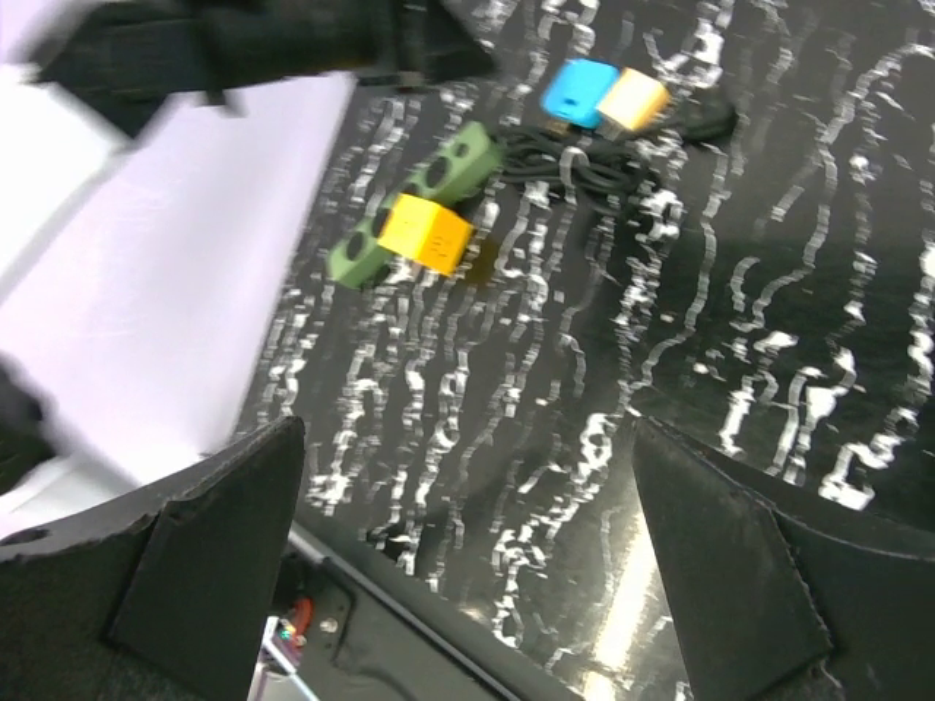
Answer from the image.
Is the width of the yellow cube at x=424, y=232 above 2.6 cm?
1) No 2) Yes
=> 2)
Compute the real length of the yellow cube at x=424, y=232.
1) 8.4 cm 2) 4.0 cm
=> 1)
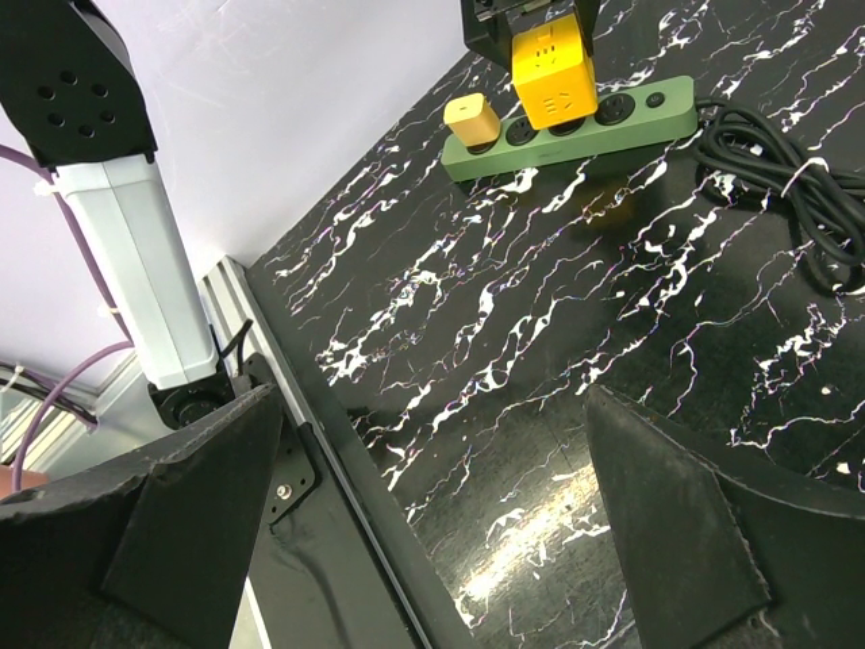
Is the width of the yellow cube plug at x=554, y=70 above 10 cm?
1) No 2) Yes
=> 1)
